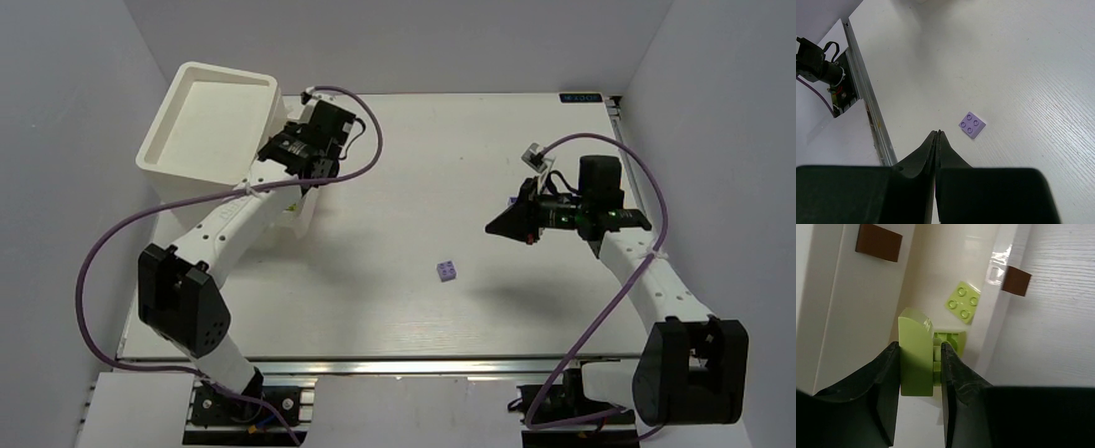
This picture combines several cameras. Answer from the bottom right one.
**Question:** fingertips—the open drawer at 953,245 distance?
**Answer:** approx 15.2 cm

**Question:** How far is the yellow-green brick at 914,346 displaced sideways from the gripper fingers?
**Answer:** It comes to 0.3 cm left.

